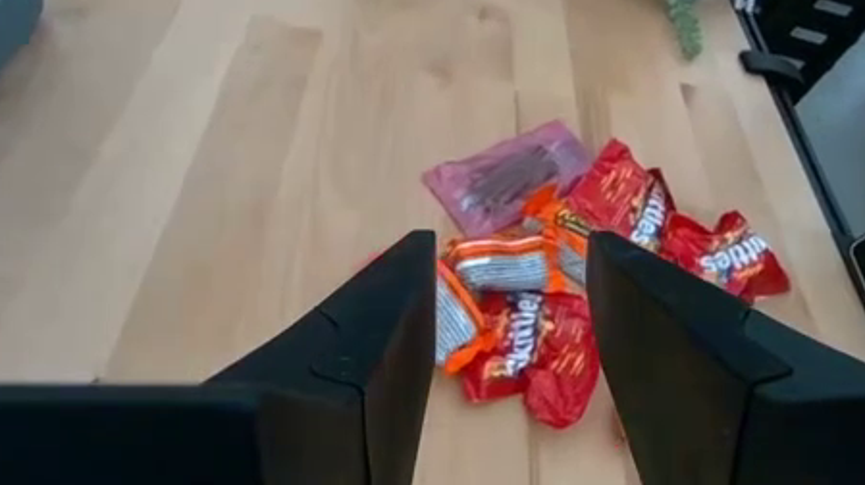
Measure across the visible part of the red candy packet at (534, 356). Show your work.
True size ~ 5.4 cm
Edges: (524, 397), (551, 294)
Size in pixels = sqrt((551 - 524)**2 + (397 - 294)**2) = 106 px
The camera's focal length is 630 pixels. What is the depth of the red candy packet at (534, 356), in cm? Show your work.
Distance from the camera = focal length * true size / size in pixels = 630 * 5.4 / 106 = 32.1 cm
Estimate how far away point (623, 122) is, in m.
0.457
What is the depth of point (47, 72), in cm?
35.2
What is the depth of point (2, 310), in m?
0.265
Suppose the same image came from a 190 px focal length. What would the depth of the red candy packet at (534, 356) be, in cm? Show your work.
Distance from the camera = focal length * true size / size in pixels = 190 * 5.4 / 106 = 9.7 cm
